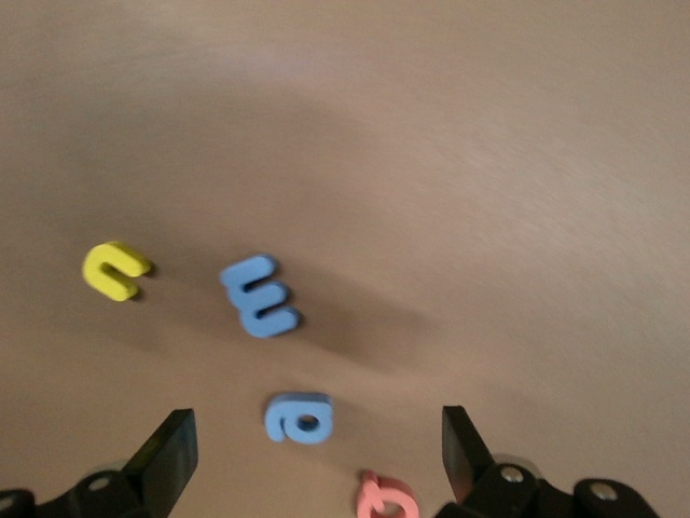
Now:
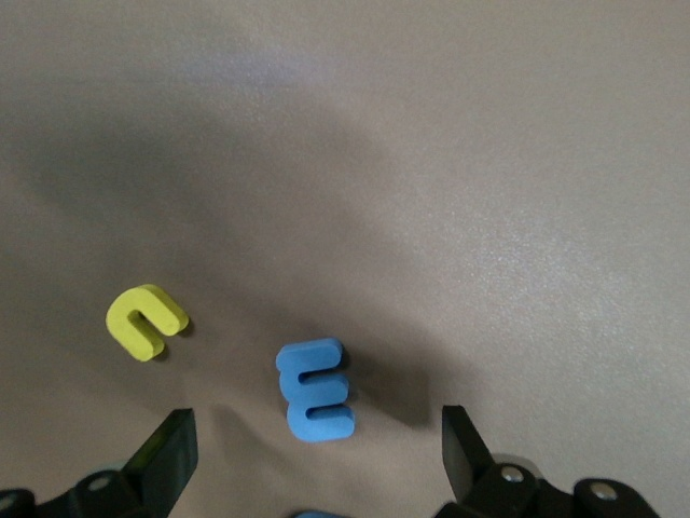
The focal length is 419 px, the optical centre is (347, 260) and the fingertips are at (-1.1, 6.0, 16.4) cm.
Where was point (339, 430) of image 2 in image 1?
[283, 323]
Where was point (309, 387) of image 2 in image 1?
[253, 294]
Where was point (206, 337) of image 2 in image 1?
[168, 275]
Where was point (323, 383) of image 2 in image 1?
[263, 289]
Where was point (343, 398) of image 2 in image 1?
[283, 299]
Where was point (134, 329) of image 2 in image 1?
[108, 278]
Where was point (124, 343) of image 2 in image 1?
[101, 289]
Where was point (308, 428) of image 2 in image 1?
[259, 327]
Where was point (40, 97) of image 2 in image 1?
out of view
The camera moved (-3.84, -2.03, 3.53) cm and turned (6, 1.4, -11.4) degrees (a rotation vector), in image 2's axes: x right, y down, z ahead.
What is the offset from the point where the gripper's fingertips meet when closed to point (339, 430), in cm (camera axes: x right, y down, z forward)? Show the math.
In image 1: (283, 323)
Lens distortion: small
Corrected for the turn = (283, 323) rotated by (-6, -1.4, 11.4) degrees = (255, 353)
Disparity in x = 255 − 339 = -84 px
Pixels from centre = 255 − 347 = -92 px
Depth = (focal length × move right − pixels from centre × move ahead) / disparity = (419 × (-3.84) − (-92) × 3.53) / (-84) = (-1608.96 − (-324.76)) / (-84) = -1284.2 / (-84) = 15.3 cm
Right of the camera = (x − centre x) × depth / focal length = (339 − 347) × 15.3 / 419 = -0.3 cm
Down from the camera = (y − centre y) × depth / focal length = (430 − 260) × 15.3 / 419 = 6.2 cm
Offset = (right, down, depth) − fingertips = (-0.3, 6.2, 15.3) − (-1.1, 6.0, 16.4) = (0.8, 0.2, -1.1) cm
Between the fingers? yes
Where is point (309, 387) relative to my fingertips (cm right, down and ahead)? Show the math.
In image 1: (253, 294)
Lens distortion: small
Corrected for the turn = (253, 294) rotated by (-6, -1.4, 11.4) degrees = (232, 318)
Disparity in x = 232 − 309 = -77 px
Pixels from centre = 232 − 347 = -115 px
Depth = (focal length × move right − pixels from centre × move ahead) / disparity = (419 × (-3.84) − (-115) × 3.53) / (-77) = (-1608.96 − (-405.95)) / (-77) = -1203.01 / (-77) = 15.6 cm
Right of the camera = (x − centre x) × depth / focal length = (309 − 347) × 15.6 / 419 = -1.4 cm
Down from the camera = (y − centre y) × depth / focal length = (387 − 260) × 15.6 / 419 = 4.7 cm
Offset = (right, down, depth) − fingertips = (-1.4, 4.7, 15.6) − (-1.1, 6.0, 16.4) = (-0.3, -1.3, -0.8) cm
Between the fingers? maybe
